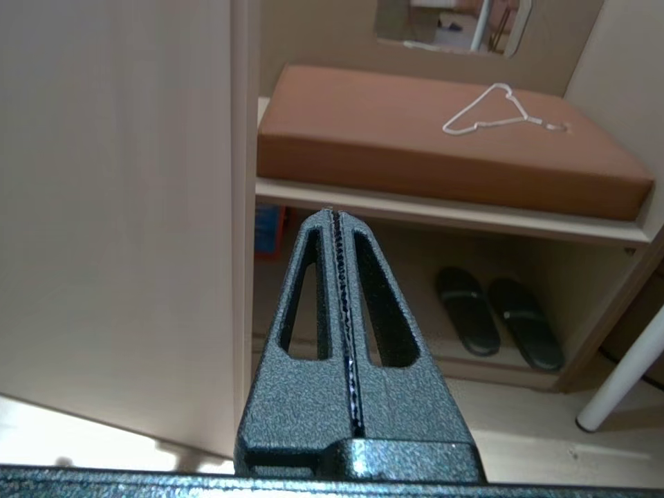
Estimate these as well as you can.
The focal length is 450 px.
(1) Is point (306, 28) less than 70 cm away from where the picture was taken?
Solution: no
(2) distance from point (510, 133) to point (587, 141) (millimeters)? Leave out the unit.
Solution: 154
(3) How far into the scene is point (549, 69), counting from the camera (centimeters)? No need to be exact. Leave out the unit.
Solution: 115
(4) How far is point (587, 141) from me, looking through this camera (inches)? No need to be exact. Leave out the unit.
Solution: 35
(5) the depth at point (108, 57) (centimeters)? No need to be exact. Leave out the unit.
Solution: 41
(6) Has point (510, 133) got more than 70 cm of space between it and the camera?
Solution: yes
